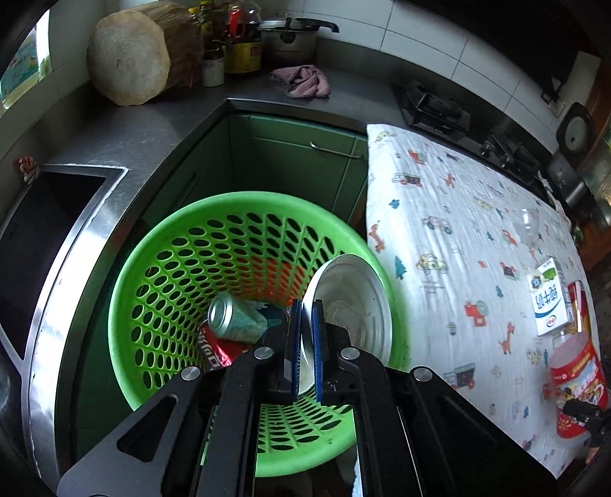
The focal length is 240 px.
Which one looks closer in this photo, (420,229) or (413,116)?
(420,229)

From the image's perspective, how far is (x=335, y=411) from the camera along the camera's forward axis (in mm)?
177

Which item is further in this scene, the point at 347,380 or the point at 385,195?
the point at 385,195

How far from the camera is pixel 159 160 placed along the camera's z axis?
0.304m

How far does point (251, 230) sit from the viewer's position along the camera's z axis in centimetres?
27.9

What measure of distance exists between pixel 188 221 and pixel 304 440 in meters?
0.239

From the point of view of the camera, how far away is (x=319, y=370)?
7.5 centimetres

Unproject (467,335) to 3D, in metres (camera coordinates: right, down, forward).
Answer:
(0.177, 0.099, 0.204)

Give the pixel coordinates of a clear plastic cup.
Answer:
[527, 227]

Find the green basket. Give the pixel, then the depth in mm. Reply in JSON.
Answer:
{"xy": [160, 275], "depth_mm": 223}

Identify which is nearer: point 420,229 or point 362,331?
point 362,331

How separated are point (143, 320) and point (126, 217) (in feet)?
0.494

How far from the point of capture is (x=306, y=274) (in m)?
0.318

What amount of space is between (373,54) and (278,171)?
2.114ft

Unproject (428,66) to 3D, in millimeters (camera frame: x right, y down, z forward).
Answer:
(493, -738, 656)

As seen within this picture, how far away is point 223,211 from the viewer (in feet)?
0.805

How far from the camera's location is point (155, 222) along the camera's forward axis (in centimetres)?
33.2

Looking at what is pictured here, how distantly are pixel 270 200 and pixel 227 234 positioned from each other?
6.9 cm

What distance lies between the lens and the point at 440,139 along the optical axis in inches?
19.31
